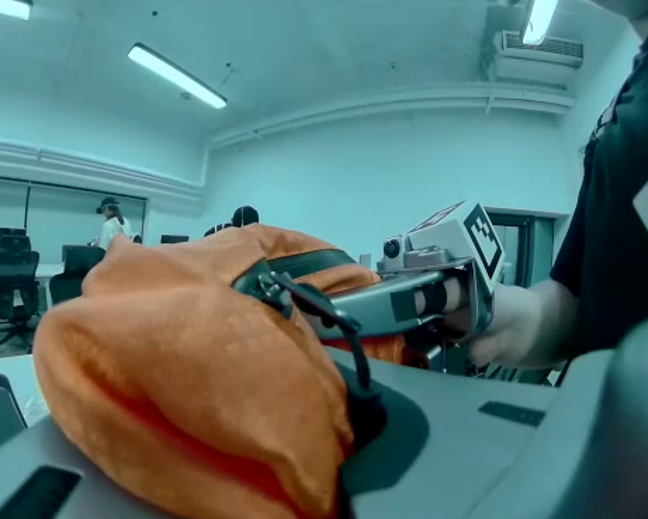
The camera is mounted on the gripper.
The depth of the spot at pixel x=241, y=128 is 264 cm.
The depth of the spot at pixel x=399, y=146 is 226 cm.
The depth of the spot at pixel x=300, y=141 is 265 cm.
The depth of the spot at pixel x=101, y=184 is 188 cm.
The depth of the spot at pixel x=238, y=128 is 267 cm.
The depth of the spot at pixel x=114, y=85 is 148 cm.
